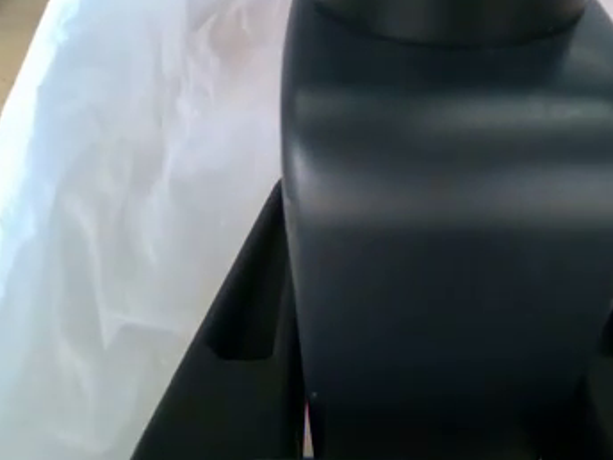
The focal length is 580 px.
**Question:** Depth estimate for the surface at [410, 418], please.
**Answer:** approx. 7.9 centimeters

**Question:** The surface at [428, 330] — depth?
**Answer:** approx. 6.6 centimeters

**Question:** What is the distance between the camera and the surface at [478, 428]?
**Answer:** approx. 8.0 centimeters

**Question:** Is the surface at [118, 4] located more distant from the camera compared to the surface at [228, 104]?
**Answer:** no

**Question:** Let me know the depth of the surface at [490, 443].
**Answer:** approx. 8.3 centimeters

